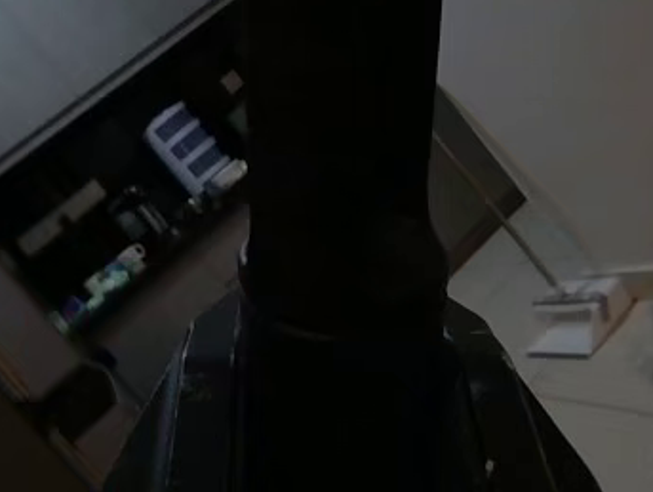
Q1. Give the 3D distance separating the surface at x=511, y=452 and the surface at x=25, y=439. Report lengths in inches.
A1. 23.0

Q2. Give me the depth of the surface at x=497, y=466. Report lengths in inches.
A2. 2.8

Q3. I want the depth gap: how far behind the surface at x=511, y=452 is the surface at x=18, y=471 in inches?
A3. 19.8

